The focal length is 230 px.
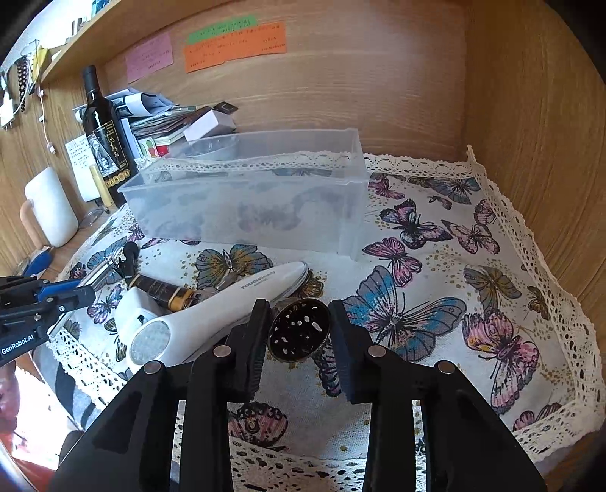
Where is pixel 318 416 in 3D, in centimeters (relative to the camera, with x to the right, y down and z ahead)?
(1.2, 9.3, 10.8)

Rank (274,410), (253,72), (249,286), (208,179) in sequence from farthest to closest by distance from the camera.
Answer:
(253,72)
(208,179)
(249,286)
(274,410)

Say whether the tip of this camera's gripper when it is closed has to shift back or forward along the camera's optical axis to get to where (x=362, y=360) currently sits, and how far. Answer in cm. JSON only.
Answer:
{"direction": "back", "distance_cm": 6.0}

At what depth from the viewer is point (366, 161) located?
33.4 centimetres

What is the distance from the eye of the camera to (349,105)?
1.133 ft

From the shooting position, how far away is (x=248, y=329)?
0.286 ft

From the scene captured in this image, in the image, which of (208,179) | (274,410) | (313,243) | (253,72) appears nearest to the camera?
(274,410)

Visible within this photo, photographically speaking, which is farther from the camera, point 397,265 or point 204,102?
point 204,102

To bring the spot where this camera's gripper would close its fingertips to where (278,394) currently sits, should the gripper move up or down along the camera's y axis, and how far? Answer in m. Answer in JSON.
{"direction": "down", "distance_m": 0.049}

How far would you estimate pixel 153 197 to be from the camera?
19.9 centimetres

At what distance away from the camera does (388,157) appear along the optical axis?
32.5cm

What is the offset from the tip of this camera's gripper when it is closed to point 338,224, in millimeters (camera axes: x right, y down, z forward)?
(31, -58, 56)

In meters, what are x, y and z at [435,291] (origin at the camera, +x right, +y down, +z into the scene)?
(0.107, 0.031, 0.156)

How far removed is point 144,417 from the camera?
0.04 meters

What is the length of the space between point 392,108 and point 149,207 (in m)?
0.40

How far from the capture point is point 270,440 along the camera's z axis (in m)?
0.10

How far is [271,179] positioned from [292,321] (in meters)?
0.11

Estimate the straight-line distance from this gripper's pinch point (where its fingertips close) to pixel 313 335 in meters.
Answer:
0.03

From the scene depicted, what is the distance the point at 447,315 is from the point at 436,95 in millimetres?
377

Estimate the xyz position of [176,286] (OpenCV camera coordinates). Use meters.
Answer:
(-0.104, 0.030, 0.180)

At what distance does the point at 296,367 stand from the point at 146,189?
0.684 ft

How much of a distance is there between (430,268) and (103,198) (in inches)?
22.58

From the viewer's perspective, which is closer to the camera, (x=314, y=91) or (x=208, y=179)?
(x=208, y=179)

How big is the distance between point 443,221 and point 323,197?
157mm

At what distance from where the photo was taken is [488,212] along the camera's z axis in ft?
0.76

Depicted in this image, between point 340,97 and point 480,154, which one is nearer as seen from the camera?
point 480,154

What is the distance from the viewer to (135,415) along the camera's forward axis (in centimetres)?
4.1
